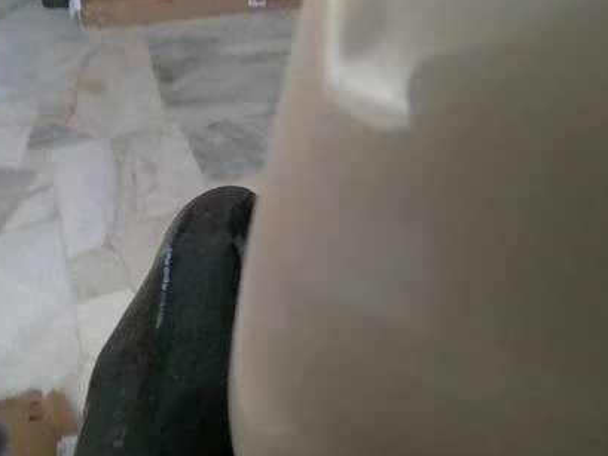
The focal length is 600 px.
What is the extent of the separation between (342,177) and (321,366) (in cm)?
2.1

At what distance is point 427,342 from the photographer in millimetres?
65

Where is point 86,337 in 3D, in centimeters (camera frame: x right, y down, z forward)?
(-35.1, 17.8, 95.0)

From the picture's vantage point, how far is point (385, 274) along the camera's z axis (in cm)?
6.4

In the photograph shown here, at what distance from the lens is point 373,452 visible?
70mm

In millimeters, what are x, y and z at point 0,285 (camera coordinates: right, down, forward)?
(-537, 103, 1026)

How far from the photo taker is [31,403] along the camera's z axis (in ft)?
2.826

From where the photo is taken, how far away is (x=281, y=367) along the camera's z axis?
6.9cm

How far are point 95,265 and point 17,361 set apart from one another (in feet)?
0.711

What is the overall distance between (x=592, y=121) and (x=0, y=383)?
100.4 cm

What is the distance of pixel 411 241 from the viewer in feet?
0.203

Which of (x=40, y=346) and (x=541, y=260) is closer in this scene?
(x=541, y=260)

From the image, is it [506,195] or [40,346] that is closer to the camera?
[506,195]

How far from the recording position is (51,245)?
43.02 inches

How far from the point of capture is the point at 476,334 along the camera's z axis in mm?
64

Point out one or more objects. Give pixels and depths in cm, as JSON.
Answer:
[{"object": "cream pan handle", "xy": [482, 219], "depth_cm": 5.9}]

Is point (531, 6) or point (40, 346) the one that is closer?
point (531, 6)
